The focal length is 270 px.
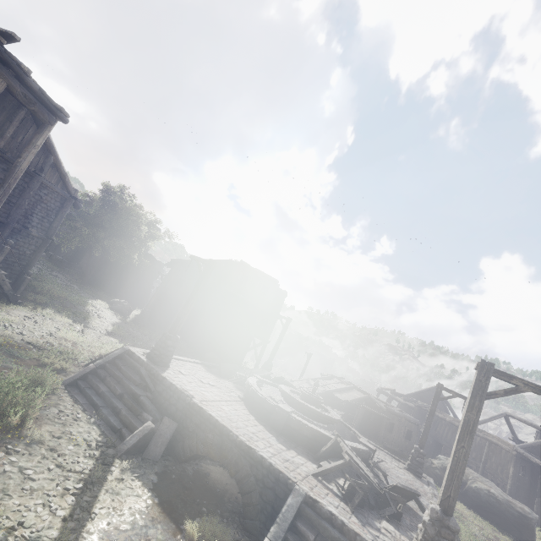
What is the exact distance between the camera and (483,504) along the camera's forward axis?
61.9ft

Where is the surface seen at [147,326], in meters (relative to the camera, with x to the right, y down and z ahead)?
(-11.68, 5.34, 25.69)

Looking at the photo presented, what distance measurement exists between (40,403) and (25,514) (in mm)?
3098

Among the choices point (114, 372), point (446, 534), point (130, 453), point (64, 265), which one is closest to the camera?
point (446, 534)

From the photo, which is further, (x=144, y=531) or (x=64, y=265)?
(x=64, y=265)

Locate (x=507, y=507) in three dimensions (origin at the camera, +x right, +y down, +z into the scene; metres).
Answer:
(15.68, 15.68, 17.89)

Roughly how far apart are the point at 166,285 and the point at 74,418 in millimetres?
20830

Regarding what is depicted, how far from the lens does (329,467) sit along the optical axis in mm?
7879

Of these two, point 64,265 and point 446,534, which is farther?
point 64,265

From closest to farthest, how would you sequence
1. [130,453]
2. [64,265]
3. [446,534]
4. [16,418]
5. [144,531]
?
[144,531], [446,534], [16,418], [130,453], [64,265]

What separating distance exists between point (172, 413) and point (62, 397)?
3364 millimetres

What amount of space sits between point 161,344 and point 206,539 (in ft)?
22.0

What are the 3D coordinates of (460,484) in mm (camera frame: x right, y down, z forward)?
(4283, 4837, 6105)

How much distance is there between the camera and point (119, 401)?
8797 mm

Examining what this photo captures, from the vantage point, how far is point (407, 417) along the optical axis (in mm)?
25938

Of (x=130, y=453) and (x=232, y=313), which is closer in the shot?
(x=130, y=453)

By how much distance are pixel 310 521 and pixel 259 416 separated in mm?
4787

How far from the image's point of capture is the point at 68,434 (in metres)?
6.97

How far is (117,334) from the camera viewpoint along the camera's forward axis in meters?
18.5

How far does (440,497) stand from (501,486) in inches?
1142

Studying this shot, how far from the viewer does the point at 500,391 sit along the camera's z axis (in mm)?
6496

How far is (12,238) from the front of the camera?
48.9 ft

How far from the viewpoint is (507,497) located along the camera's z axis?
734 inches
